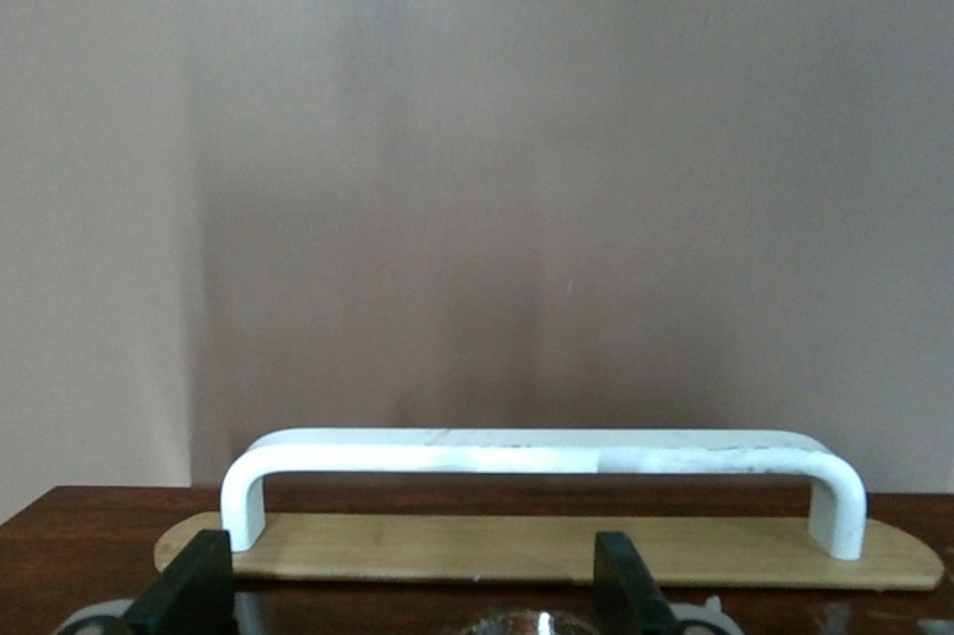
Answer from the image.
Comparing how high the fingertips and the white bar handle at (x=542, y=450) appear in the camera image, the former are lower.
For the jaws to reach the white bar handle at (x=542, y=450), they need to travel 36 mm to the right, 29 mm up and 10 mm forward.
